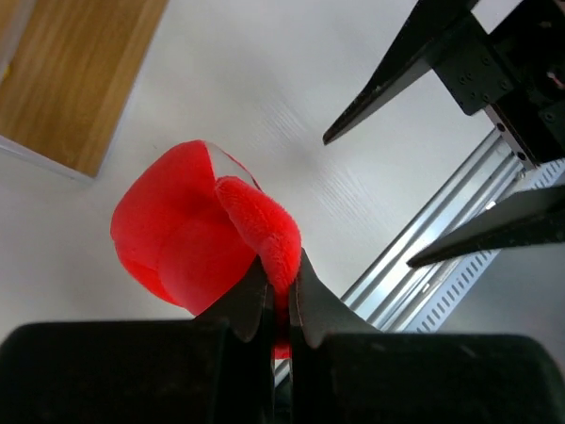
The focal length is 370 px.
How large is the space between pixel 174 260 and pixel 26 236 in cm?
24.3

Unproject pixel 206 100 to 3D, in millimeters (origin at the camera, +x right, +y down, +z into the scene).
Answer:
(-83, -122, 402)

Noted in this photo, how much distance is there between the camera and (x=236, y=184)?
0.14m

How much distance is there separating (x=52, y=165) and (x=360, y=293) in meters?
0.36

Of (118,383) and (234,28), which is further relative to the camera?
(234,28)

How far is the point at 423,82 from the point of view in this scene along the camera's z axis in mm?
487

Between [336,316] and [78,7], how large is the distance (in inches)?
16.14

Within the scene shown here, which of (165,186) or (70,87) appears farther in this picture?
(70,87)

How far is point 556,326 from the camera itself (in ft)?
1.82

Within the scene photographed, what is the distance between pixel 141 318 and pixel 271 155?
0.738 feet

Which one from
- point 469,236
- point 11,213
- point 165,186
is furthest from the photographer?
point 11,213

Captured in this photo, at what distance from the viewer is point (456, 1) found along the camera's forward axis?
14.6 centimetres

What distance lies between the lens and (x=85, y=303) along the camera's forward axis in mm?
365

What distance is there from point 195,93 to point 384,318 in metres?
0.35

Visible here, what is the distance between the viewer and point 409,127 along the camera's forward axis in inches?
18.94

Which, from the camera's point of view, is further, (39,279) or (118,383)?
(39,279)

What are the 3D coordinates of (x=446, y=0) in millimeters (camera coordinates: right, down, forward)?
(67, -86, 149)

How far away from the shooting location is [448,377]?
31mm

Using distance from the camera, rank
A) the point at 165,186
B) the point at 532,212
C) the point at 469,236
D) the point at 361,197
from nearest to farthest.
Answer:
the point at 532,212 < the point at 469,236 < the point at 165,186 < the point at 361,197

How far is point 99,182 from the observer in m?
0.37

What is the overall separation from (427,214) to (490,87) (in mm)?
323

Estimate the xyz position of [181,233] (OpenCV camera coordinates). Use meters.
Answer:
(-0.056, 0.012, 0.203)

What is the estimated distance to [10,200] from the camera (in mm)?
346
